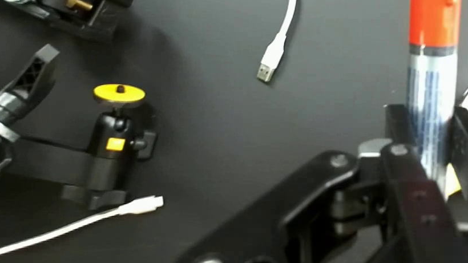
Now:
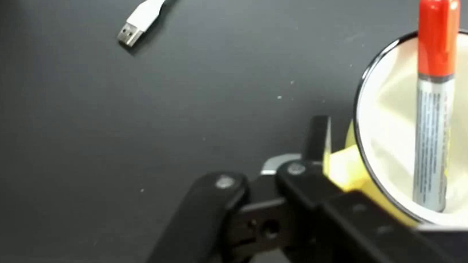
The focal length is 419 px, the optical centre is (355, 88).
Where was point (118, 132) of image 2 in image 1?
[275, 147]
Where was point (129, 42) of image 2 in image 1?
[266, 79]
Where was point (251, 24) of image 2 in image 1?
[353, 47]
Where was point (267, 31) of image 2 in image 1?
[366, 50]
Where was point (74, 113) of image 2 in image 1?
[243, 137]
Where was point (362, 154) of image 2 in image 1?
hidden
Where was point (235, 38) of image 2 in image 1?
[343, 61]
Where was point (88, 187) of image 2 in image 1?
[265, 189]
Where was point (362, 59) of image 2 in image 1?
hidden
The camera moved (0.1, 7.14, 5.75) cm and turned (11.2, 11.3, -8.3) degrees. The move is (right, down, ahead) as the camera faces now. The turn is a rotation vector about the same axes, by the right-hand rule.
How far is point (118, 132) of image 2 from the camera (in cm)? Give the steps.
Same point in image 1: (275, 147)
Lens distortion: small
With the camera's turn undone = (275, 147) rotated by (-11.2, -11.3, 8.3) degrees = (163, 220)
Disparity in y = 220 - 132 = 88 px
Pixels from centre = 220 - 88 = 132 px
Depth = (focal length × move down - pixels from centre × move ahead) / disparity = (419 × 7.14 - 132 × 5.75) / 88 = (2991.66 - 759) / 88 = 2232.66 / 88 = 25.4 cm
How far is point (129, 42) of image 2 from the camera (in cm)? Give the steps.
Same point in image 1: (266, 79)
Lens distortion: small
With the camera's turn undone = (266, 79) rotated by (-11.2, -11.3, 8.3) degrees = (169, 144)
Disparity in y = 144 - 42 = 102 px
Pixels from centre = 144 - 88 = 56 px
Depth = (focal length × move down - pixels from centre × move ahead) / disparity = (419 × 7.14 - 56 × 5.75) / 102 = (2991.66 - 322) / 102 = 2669.66 / 102 = 26.2 cm
